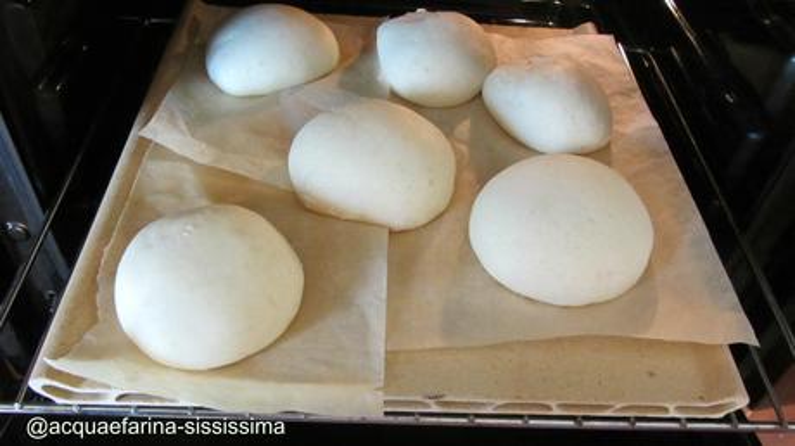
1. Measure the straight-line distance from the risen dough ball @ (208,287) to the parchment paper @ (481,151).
252mm.
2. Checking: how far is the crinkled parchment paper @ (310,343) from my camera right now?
660mm.
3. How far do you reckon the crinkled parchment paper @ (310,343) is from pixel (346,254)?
77mm.
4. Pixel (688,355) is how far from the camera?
681mm.
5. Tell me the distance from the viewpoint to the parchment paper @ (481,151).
804mm.
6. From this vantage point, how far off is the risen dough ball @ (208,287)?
640mm.
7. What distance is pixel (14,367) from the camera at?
722mm.
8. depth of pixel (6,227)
733mm.
